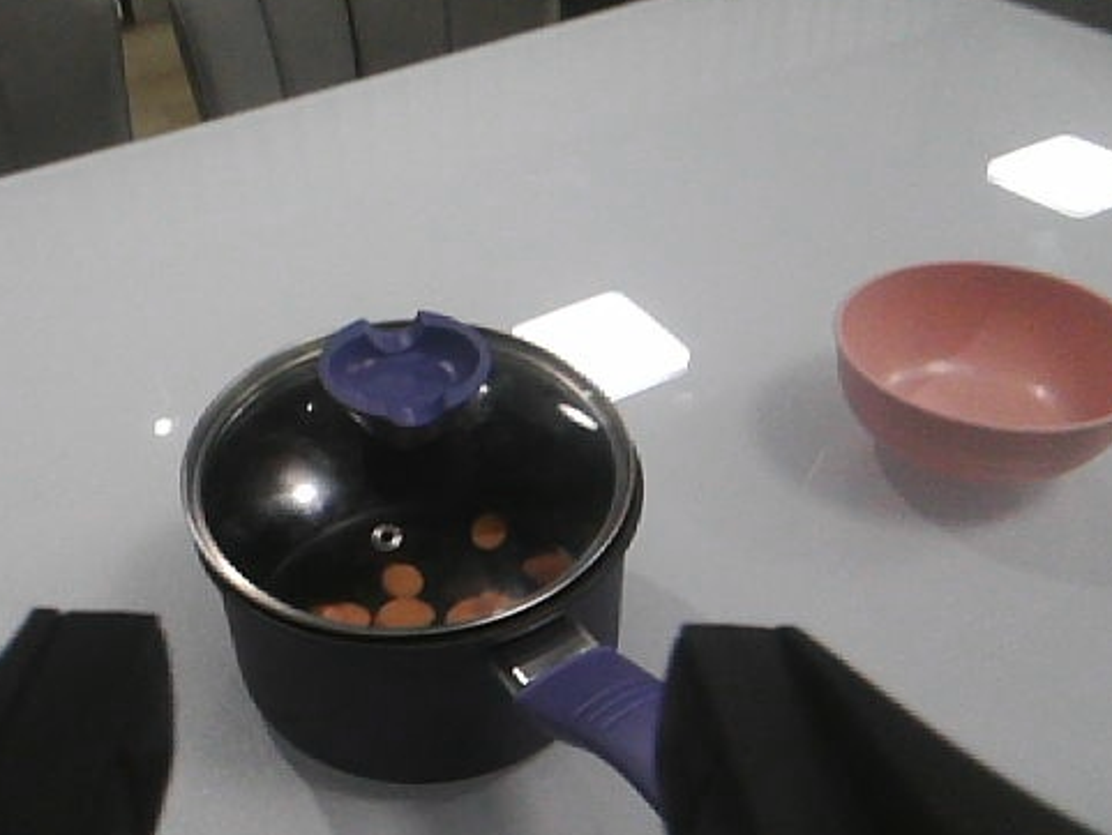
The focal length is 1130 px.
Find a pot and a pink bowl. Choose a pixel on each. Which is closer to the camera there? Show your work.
Pot: pixel (337, 522), depth ≈ 41.5 cm
Pink bowl: pixel (993, 372), depth ≈ 55.1 cm
Comparison: 41.5 < 55.1
Answer: pot
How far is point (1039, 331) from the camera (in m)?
0.54
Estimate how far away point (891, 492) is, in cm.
52.0
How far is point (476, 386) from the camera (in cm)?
38.7
